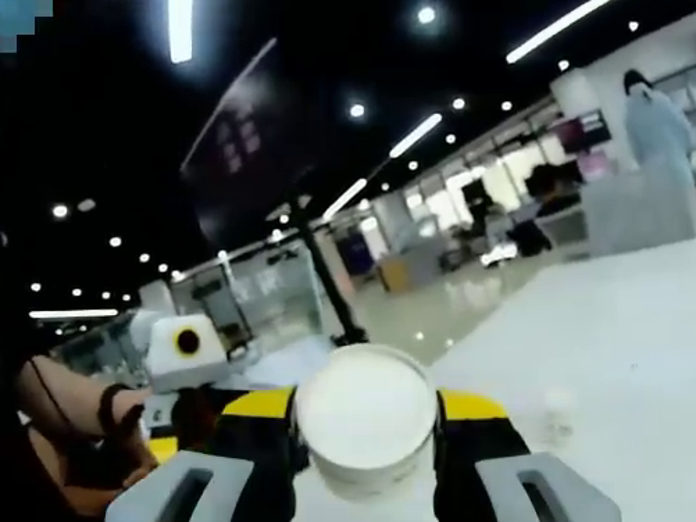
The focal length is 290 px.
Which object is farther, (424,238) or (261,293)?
(261,293)

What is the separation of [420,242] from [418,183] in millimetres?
1077

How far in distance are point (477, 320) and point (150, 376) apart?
3280 millimetres

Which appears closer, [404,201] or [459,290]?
[459,290]

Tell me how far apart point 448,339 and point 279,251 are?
419.2 cm

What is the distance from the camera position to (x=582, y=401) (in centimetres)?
30.5

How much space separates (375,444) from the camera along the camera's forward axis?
81 mm

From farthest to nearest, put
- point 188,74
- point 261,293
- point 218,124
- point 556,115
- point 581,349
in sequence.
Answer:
point 261,293 > point 556,115 > point 188,74 > point 218,124 > point 581,349

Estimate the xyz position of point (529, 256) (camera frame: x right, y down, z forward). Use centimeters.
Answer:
(275.2, -7.7, 387.3)

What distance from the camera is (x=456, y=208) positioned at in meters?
5.005

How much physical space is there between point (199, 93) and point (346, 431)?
284.0cm

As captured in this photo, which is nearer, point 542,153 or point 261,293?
point 542,153

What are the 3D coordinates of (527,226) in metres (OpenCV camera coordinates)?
(2.627, -0.507, 3.753)

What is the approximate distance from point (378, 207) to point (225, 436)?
541.5cm

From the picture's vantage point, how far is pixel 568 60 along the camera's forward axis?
273.5 cm

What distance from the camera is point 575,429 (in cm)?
26.6

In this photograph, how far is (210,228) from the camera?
2.790 feet

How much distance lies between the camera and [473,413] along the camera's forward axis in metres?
0.083

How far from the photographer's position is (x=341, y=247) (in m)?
5.496

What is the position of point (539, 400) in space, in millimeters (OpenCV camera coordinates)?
(317, 235, 376)

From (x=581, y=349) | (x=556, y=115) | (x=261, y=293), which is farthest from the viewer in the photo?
(x=261, y=293)

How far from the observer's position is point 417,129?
428.2 cm

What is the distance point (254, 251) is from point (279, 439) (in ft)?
20.587
